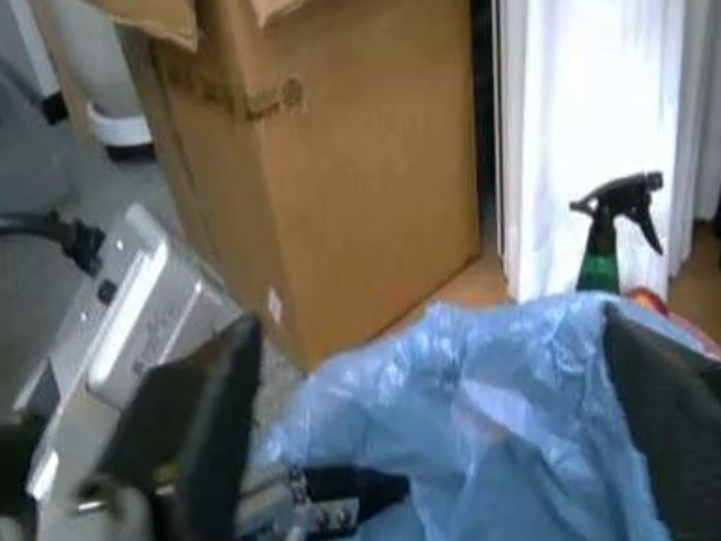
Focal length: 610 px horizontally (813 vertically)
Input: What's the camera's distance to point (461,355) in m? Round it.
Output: about 0.23 metres
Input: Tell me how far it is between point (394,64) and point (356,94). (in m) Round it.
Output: about 0.06 metres
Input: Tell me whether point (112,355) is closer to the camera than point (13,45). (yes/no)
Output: yes
